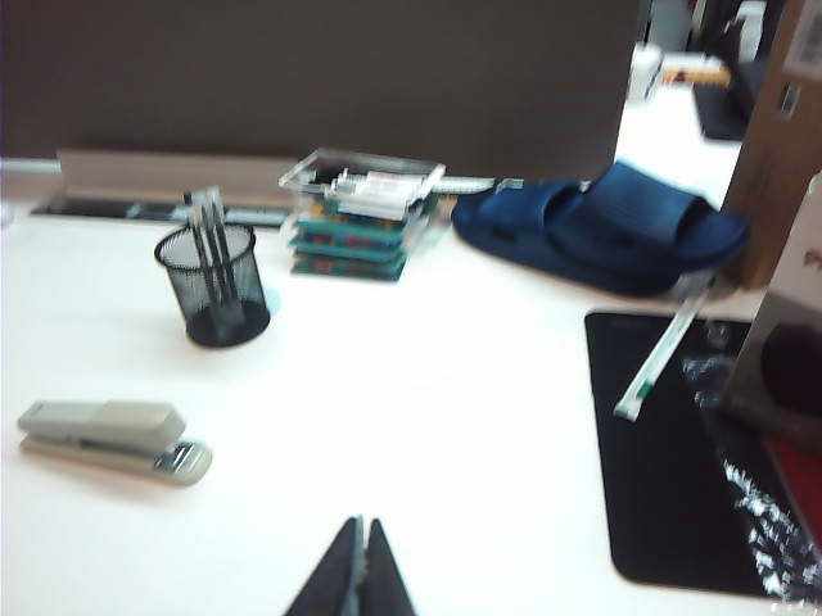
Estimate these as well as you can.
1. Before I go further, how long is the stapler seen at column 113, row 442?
15.3 cm.
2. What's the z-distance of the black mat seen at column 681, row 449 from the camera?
45.1 cm.
